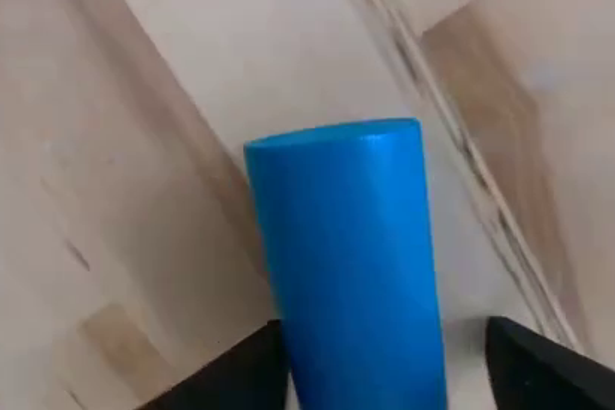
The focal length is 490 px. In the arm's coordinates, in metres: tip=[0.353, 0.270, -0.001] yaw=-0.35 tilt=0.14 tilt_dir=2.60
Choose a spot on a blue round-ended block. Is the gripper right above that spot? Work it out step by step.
Blue round-ended block: pixel (354, 284)
Where the gripper would land: (395, 336)
Error right in the picture ≈ -0.006 m
Error up in the picture ≈ 0.022 m
Picture right, in the arm's axes = (cos(yaw), sin(yaw)) = (cos(-0.35), sin(-0.35)) = (0.939, -0.343)
Picture up, in the arm's axes = (-sin(yaw), cos(yaw)) = (0.343, 0.939)
Move = error right × picture right + error up × picture up = -0.006 × (0.939, -0.343) + 0.022 × (0.343, 0.939) = (0.002, 0.023) m
Goal = tip + move = (0.353, 0.270) + (0.002, 0.023) = (0.355, 0.293) m
Length of the move = √(0.002² + 0.023²) = 0.023 m
Lined up (within 0.02 m)? 0.023 ≥ 0.02, so no
